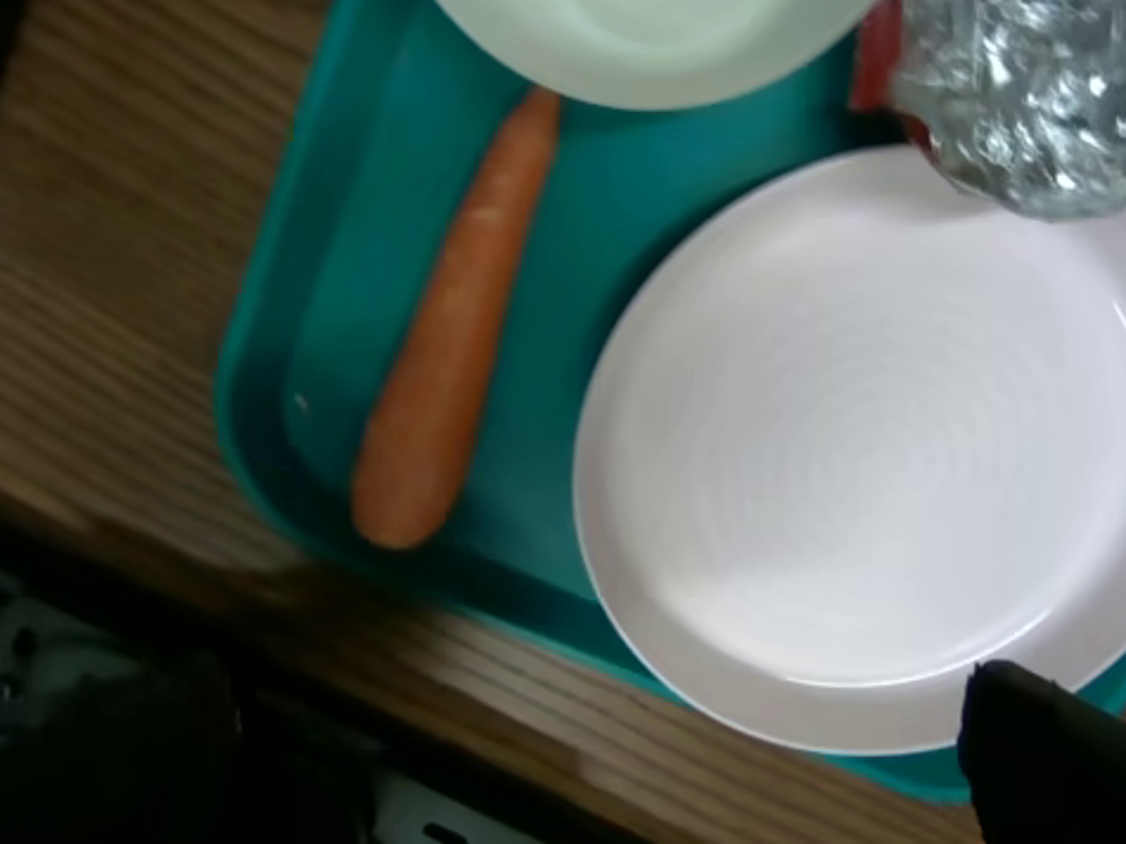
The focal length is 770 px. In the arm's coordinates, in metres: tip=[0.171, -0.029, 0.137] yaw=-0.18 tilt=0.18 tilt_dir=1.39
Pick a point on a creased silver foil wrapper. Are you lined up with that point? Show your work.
Creased silver foil wrapper: at (1101, 98)
Spot straight below the gripper: (596, 416)
Gap right in the picture: about 0.110 m
Gap up in the picture: about 0.082 m
Picture right, in the arm's axes = (cos(yaw), sin(yaw)) = (cos(-0.18), sin(-0.18)) = (0.984, -0.179)
Picture up, in the arm's axes = (-sin(yaw), cos(yaw)) = (0.179, 0.984)
Move = gap right * picture right + gap up * picture up = 0.110 * (0.984, -0.179) + 0.082 * (0.179, 0.984) = (0.123, 0.061) m
Target = tip + move = (0.171, -0.029) + (0.123, 0.061) = (0.294, 0.032) m
Distance to move = sqrt(0.123^2 + 0.061^2) = 0.137 m
Lined up (within 0.02 m)? 0.137 >= 0.02, so no
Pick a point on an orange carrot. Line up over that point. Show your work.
Orange carrot: at (425, 416)
Spot straight below the gripper: (596, 416)
Gap right in the picture: about -0.047 m
Gap up in the picture: about 0.001 m
Picture right, in the arm's axes = (cos(yaw), sin(yaw)) = (cos(-0.18), sin(-0.18)) = (0.984, -0.179)
Picture up, in the arm's axes = (-sin(yaw), cos(yaw)) = (0.179, 0.984)
Move = gap right * picture right + gap up * picture up = -0.047 * (0.984, -0.179) + 0.001 * (0.179, 0.984) = (-0.046, 0.009) m
Target = tip + move = (0.171, -0.029) + (-0.046, 0.009) = (0.125, -0.020) m
Distance to move = sqrt((-0.046)^2 + 0.009^2) = 0.047 m
Lined up already (within 0.02 m)? 0.047 >= 0.02, so no
